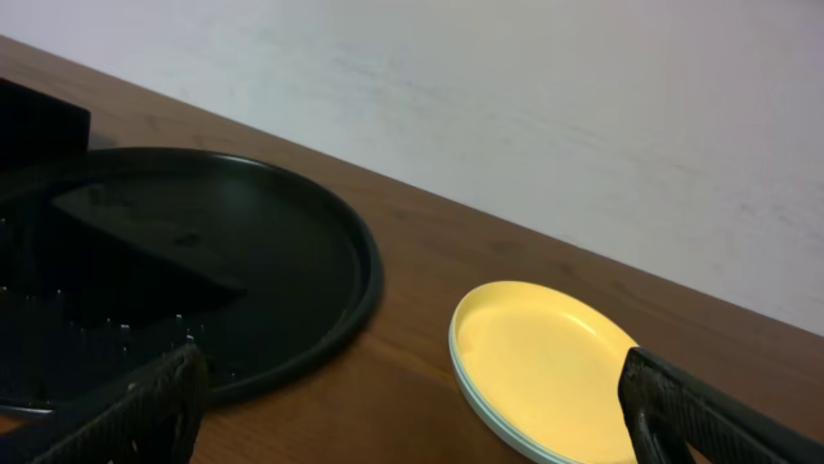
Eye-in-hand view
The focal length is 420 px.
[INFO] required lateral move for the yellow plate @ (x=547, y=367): right
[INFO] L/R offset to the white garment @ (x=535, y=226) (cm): Not in the image
